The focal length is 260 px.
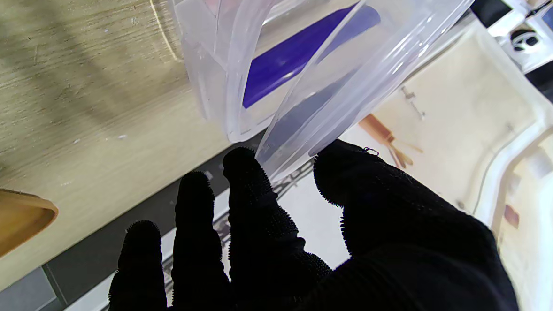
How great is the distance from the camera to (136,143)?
0.234 meters

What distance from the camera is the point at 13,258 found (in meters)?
0.270

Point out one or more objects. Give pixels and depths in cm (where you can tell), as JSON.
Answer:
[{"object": "clear plastic lid", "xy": [338, 72]}, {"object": "clear container", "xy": [207, 63]}, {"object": "brown tray", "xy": [10, 226], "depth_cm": 19.9}, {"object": "wooden counter", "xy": [75, 101], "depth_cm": 14.3}, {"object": "blue clip", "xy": [300, 53], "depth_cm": 21.1}]

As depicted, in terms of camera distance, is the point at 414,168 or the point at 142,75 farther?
the point at 414,168

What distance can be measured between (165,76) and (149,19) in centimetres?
5.2

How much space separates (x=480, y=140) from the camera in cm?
73.5

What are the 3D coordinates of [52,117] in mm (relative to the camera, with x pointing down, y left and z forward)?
(-22, 127, 142)

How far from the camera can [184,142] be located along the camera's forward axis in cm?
31.4

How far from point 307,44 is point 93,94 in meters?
0.159

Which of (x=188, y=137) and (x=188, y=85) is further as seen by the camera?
(x=188, y=137)

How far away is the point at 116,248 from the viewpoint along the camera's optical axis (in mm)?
391

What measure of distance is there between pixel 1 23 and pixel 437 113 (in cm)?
84.1

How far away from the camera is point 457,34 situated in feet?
2.618

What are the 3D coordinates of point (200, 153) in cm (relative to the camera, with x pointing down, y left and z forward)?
(-0.3, 12.0, 40.2)

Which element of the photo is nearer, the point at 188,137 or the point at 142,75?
the point at 142,75

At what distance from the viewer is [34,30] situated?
9.9 cm

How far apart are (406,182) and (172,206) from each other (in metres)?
0.431

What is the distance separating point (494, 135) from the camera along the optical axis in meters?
0.750
